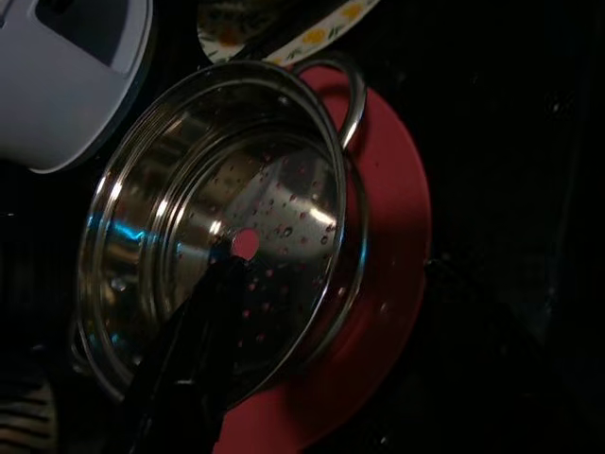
Between the point at (276, 422) and the point at (110, 200), the one that lies farther from the camera is the point at (110, 200).
Measured from the camera, the pan @ (273, 189) is 209 millimetres away.
Checking the point at (44, 85) against the point at (269, 183), the farther from the camera turns out to be the point at (44, 85).
The distance between the lens and the point at (46, 407) is 275 millimetres.
The photo places the point at (19, 89) at a depth of 280 millimetres.
The distance of the pan @ (273, 189) from the point at (46, 407) is about 237 millimetres.
The point at (421, 213) is at a depth of 157 millimetres.
A string stretched from the point at (276, 422) to the point at (110, 200) would measure 151 millimetres.
